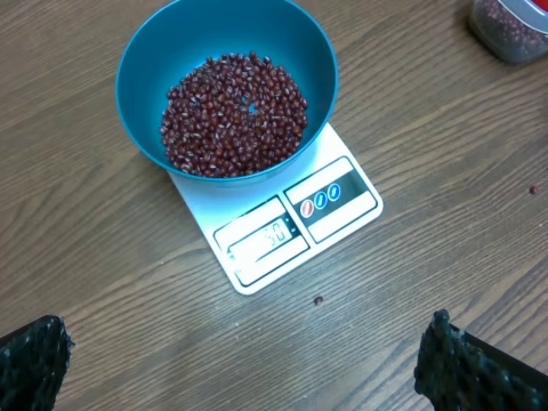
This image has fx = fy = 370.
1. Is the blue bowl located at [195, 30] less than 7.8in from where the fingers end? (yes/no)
no
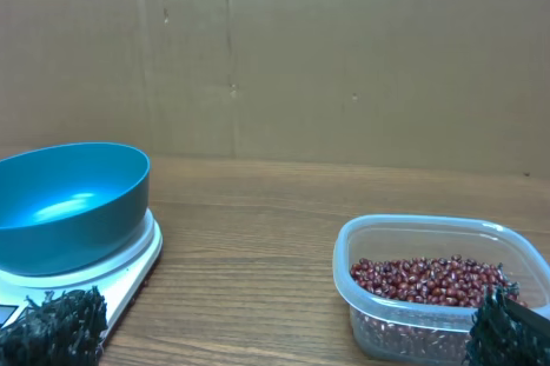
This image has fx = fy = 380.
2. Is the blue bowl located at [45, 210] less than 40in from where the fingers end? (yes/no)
yes
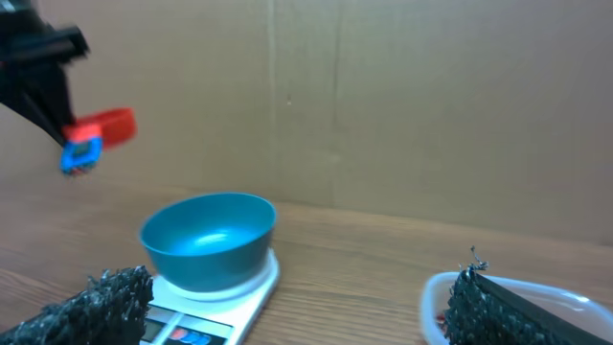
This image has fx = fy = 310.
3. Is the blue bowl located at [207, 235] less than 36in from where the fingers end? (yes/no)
yes
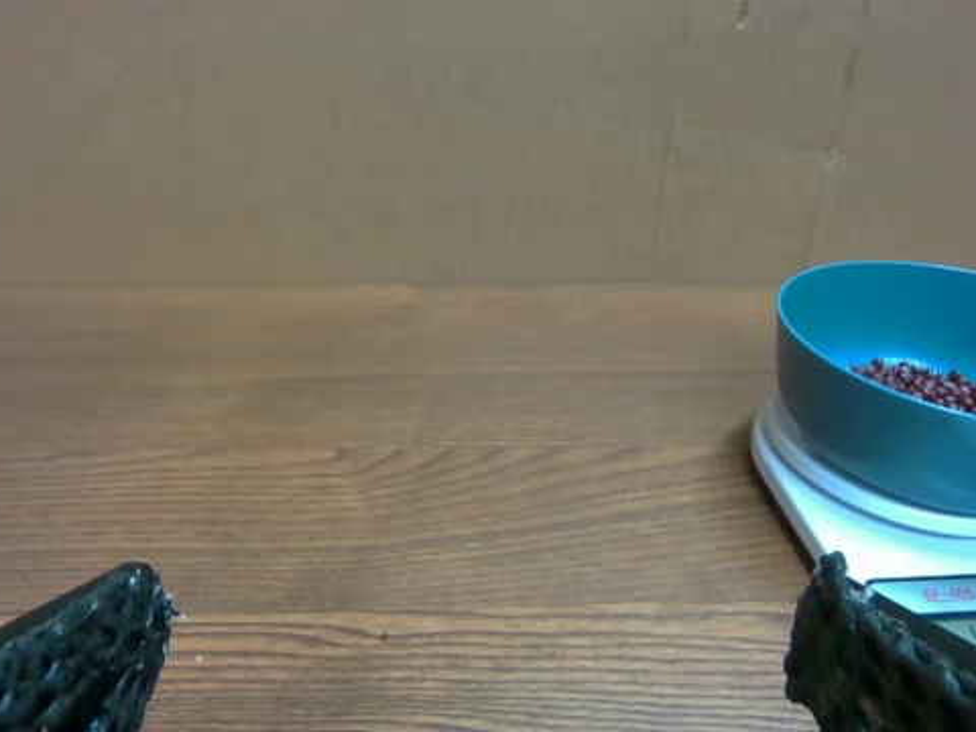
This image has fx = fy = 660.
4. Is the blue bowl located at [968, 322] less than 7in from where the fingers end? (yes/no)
no
